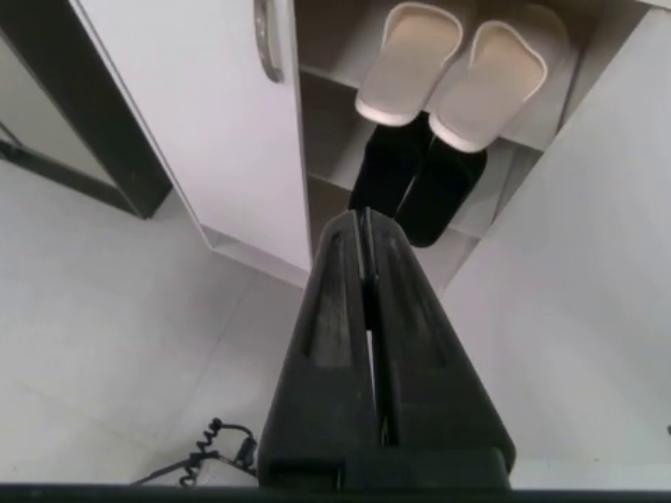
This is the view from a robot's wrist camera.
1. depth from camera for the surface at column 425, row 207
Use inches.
Approximately 26.0 in
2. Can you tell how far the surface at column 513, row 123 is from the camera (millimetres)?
Approximately 498 mm
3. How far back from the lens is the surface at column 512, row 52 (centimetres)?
Approximately 48.5 cm
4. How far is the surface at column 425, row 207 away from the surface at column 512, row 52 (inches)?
Approximately 9.3 in
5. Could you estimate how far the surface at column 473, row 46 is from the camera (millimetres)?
Approximately 490 mm
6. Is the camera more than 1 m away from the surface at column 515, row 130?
Nope
